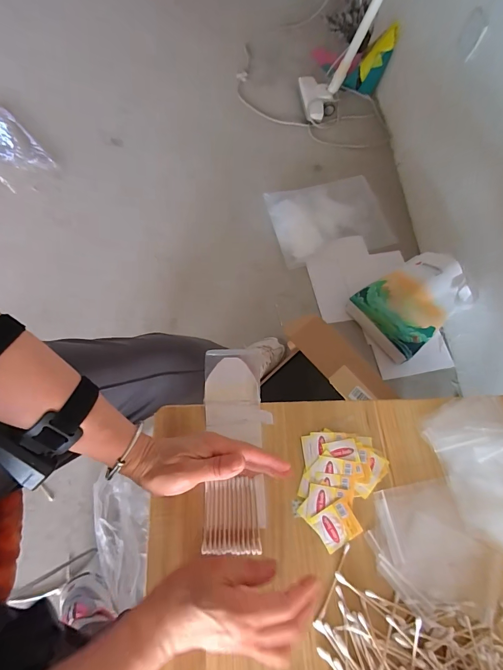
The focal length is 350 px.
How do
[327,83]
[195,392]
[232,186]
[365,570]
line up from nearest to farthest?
[365,570] → [195,392] → [232,186] → [327,83]

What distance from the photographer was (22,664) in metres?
0.26

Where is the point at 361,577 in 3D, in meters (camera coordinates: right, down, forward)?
(0.114, 0.251, 0.361)

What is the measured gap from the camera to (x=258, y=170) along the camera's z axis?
5.980 ft

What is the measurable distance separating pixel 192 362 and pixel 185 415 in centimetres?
10.6

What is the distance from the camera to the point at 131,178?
1.84 metres

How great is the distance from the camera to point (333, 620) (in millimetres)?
345

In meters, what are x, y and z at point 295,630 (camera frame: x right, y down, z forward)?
(0.037, 0.250, 0.294)

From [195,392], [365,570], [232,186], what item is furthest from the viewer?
[232,186]

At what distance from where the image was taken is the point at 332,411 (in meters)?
0.43

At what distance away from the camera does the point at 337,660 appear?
0.33 metres

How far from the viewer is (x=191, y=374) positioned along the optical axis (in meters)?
0.50

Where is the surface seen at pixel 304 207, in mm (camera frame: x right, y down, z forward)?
(227, -546, 1494)

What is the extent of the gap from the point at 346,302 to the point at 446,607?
949 millimetres

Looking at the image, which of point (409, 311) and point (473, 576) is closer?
point (473, 576)

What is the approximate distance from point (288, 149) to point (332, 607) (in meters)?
2.09

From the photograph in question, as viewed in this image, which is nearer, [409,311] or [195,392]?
[195,392]

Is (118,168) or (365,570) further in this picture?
(118,168)

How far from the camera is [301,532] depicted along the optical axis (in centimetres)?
37.7

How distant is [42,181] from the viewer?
5.223 ft

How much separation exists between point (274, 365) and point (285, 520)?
640 millimetres

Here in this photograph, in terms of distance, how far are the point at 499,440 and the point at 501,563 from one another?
0.13 metres

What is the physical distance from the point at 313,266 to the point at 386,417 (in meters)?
0.97
